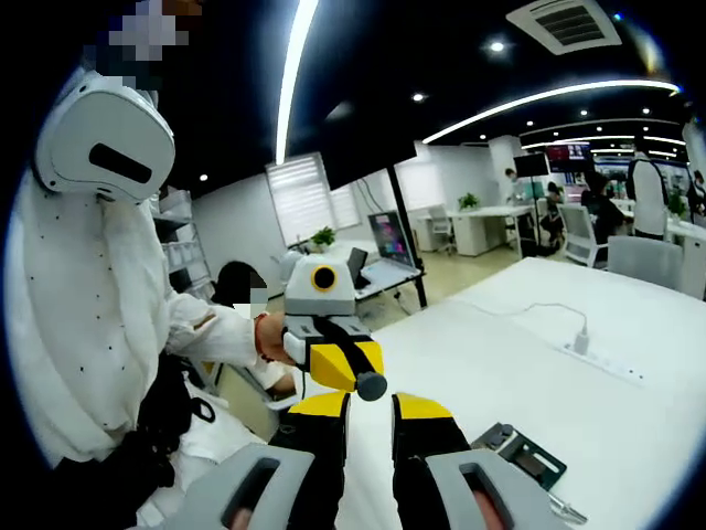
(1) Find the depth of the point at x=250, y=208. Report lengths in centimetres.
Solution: about 390.3 centimeters
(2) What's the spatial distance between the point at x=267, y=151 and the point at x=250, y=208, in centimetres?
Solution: about 111.4 centimeters
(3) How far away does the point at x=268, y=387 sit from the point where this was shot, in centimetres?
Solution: about 75.6 centimeters
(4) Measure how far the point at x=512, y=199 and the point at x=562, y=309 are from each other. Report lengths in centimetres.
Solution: about 407.0 centimeters
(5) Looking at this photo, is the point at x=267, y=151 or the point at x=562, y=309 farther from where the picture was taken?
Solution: the point at x=267, y=151
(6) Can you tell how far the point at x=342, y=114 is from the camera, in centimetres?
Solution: about 85.7 centimeters
